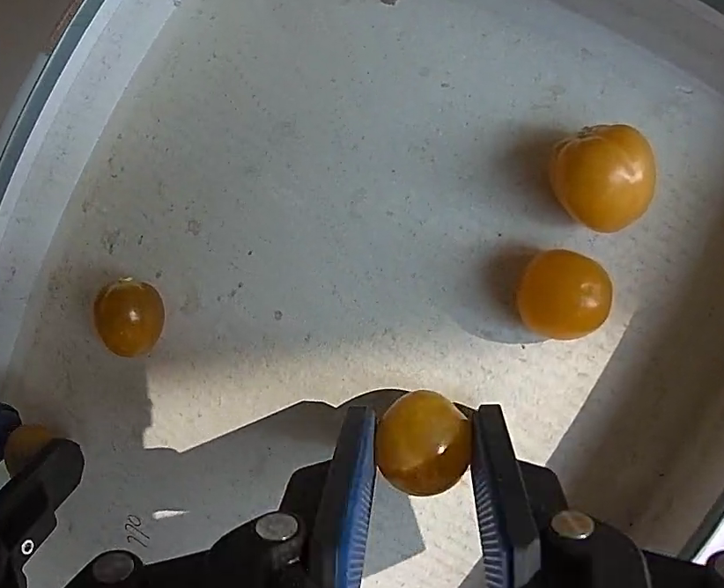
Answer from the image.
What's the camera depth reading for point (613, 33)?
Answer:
Around 12.1 cm.
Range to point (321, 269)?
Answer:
Around 14.1 cm.
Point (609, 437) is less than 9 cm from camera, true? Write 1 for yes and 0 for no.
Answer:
0
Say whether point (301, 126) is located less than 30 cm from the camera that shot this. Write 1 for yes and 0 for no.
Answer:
1
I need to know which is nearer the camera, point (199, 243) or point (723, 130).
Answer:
Point (723, 130).
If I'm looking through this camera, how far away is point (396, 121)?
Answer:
Around 13.7 cm.
